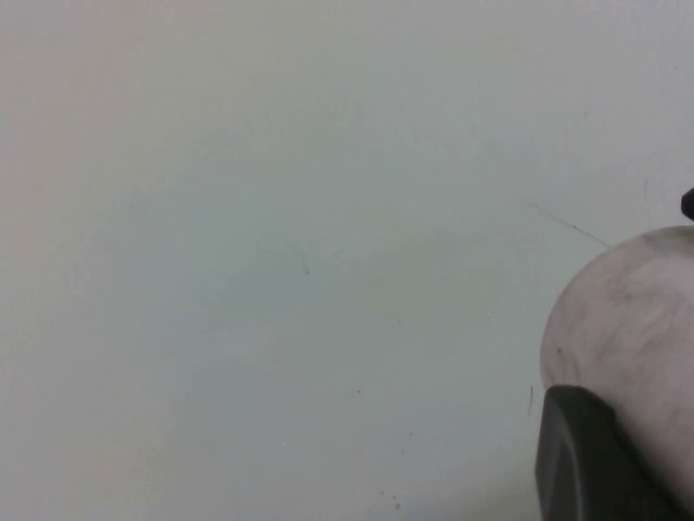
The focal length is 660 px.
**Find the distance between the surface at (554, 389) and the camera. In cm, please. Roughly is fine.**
11 cm

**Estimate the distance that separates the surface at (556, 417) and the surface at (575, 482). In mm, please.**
19 mm

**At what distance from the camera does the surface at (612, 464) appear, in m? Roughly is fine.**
0.09 m

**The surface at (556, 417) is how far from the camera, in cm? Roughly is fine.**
11 cm

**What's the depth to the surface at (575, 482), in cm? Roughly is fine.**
9 cm

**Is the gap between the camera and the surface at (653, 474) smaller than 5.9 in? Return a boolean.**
true

